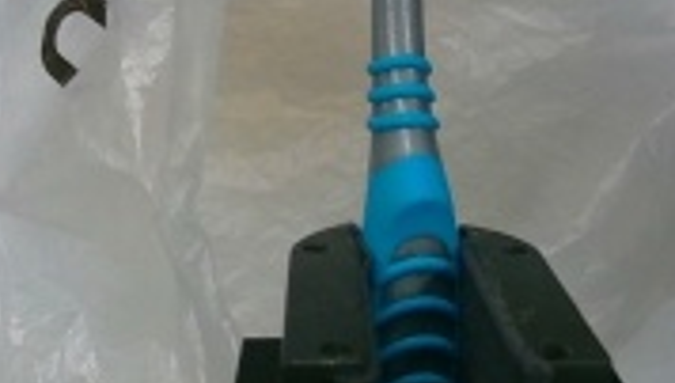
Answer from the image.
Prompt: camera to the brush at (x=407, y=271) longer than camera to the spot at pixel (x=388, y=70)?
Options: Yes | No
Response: No

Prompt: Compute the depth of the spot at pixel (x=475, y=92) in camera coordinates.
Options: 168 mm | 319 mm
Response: 319 mm

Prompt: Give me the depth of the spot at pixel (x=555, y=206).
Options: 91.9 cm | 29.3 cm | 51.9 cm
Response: 29.3 cm

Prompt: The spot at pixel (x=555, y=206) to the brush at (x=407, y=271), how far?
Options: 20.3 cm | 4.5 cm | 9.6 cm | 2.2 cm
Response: 20.3 cm

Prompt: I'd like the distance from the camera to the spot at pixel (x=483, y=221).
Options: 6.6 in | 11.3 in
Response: 11.3 in

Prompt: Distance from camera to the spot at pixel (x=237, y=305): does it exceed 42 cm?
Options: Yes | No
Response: No

